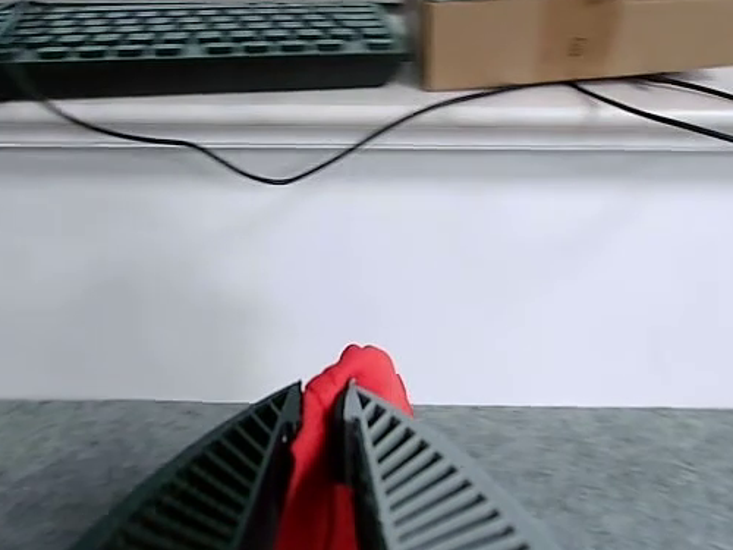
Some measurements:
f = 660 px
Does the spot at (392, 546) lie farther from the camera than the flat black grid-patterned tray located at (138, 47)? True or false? false
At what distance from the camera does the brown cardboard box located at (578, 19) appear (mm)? 367 mm from the camera.
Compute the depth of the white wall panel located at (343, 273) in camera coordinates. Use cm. I'd estimate 46.7 cm.
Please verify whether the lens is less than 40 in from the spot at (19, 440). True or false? true
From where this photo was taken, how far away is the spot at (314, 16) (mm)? Roughly 420 mm.
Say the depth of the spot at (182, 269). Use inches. Around 18.3 in.
